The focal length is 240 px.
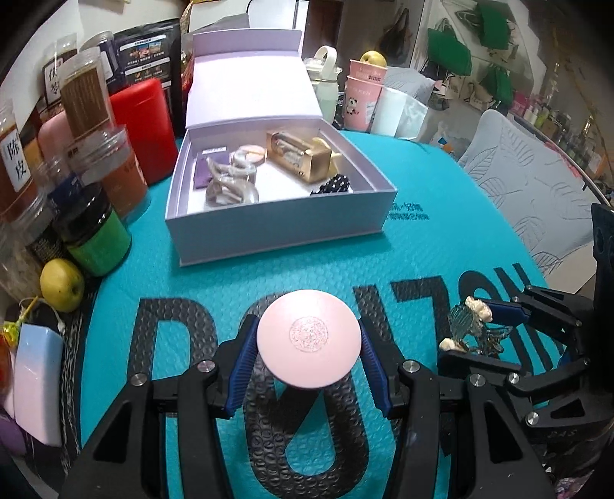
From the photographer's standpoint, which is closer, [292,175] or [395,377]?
[395,377]

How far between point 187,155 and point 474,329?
366mm

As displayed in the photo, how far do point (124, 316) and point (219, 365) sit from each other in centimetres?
15.5

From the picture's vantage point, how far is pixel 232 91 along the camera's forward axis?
0.309 m

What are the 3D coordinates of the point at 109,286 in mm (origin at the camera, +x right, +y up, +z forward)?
(-201, -27, 178)

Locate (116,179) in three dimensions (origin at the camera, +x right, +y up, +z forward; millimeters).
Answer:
(-211, 89, 188)

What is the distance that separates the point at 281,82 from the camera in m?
0.334

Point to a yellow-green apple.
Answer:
[61, 285]

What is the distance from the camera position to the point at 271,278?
0.209 metres

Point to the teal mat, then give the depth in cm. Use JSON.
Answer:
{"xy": [269, 276], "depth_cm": 20.9}

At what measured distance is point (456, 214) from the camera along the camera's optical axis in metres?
0.313

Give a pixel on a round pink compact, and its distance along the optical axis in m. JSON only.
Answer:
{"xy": [309, 340], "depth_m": 0.103}

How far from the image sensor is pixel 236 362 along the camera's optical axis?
8.3cm

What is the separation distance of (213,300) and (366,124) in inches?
19.78

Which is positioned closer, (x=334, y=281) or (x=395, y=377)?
(x=395, y=377)

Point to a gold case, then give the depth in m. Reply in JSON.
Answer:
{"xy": [299, 153], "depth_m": 0.288}

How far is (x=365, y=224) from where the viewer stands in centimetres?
24.7

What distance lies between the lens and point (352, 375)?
0.529 ft

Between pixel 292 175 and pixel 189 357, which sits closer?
pixel 189 357

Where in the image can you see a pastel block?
(37, 384)

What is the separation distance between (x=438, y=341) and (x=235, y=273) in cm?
19.7

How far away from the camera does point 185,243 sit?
0.186 metres

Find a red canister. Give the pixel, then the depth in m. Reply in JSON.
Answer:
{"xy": [142, 130], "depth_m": 0.219}
